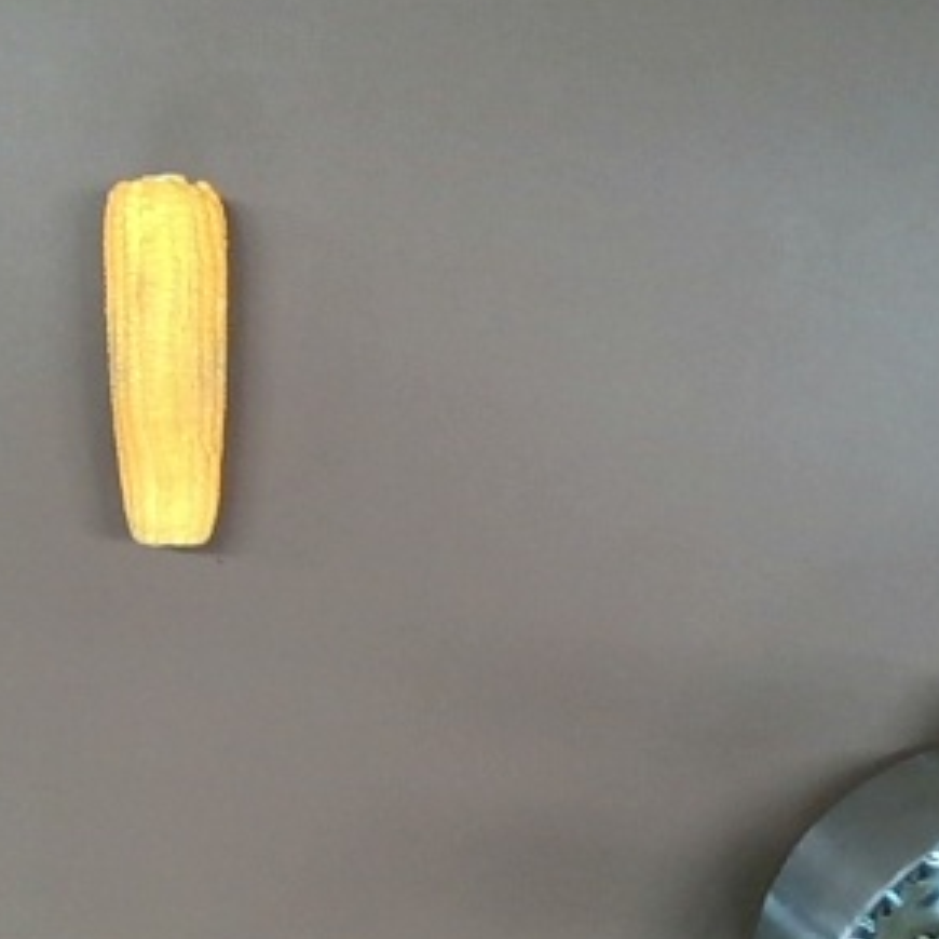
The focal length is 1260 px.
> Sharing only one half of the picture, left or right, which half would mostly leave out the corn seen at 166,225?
Right
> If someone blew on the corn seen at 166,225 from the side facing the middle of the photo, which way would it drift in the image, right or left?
Left
